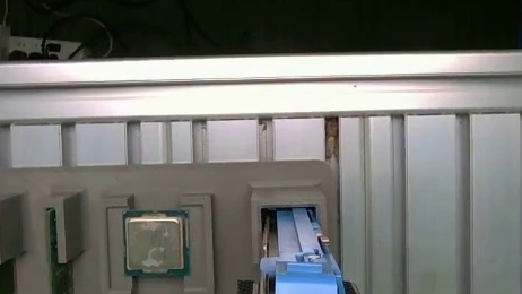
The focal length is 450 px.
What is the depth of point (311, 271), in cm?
13.8
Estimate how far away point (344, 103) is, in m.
0.27
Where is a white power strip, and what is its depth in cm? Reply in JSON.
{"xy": [8, 48], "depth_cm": 107.0}
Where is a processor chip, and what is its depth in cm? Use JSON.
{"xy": [156, 234], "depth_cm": 25.0}
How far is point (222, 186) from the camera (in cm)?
26.1
